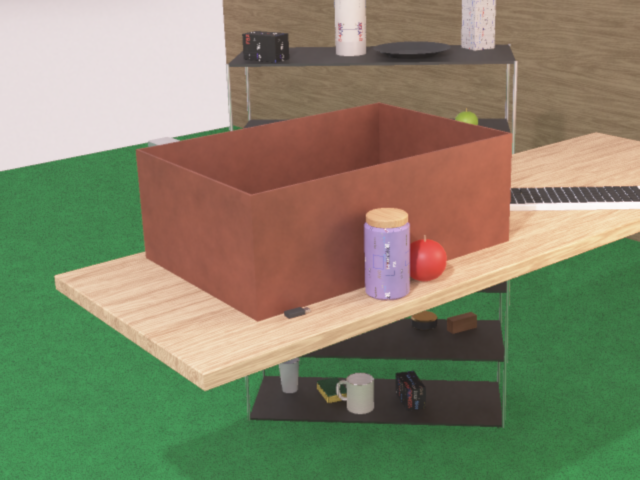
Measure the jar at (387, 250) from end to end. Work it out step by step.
Actual size ≈ 15.9 cm
Endpoints: (387, 208), (387, 300)
Size in pixels = 300 - 208 = 92 px
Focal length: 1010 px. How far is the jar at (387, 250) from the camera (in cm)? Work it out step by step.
Depth = focal length · actual size / size in pixels = 1010 · 15.9 / 92 = 174.6 cm
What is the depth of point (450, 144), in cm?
209.1
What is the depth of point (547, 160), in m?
2.578
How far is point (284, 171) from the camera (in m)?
2.140
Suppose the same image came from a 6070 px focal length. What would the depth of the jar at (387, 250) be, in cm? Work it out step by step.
Depth = focal length · actual size / size in pixels = 6070 · 15.9 / 92 = 1049.1 cm
